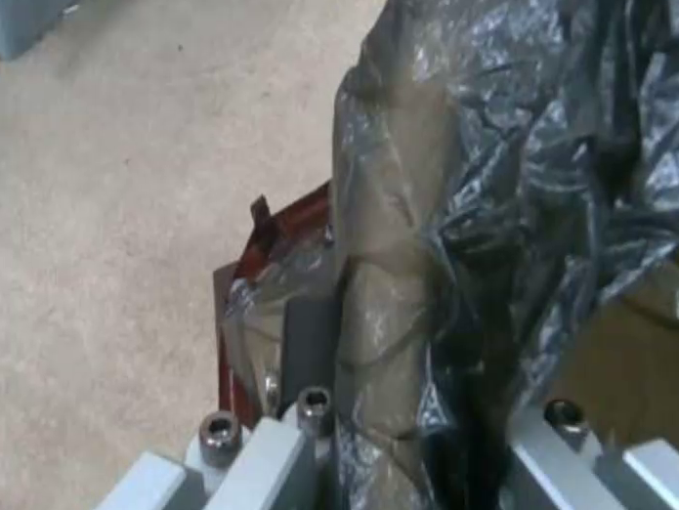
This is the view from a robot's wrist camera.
Question: Estimate the true distance between point (167, 246) and point (26, 284).
Answer: 14.4 centimeters

Question: distance from point (112, 177) to point (295, 39)?
Answer: 35.6 centimeters

Question: Out of point (295, 39) and point (182, 161), which one is the farther away?
Answer: point (295, 39)

Question: Distance, point (151, 245) to point (327, 94)?
Answer: 33.8 centimeters

Question: At what distance from the camera does point (167, 246) appear?
Answer: 53.1 centimeters

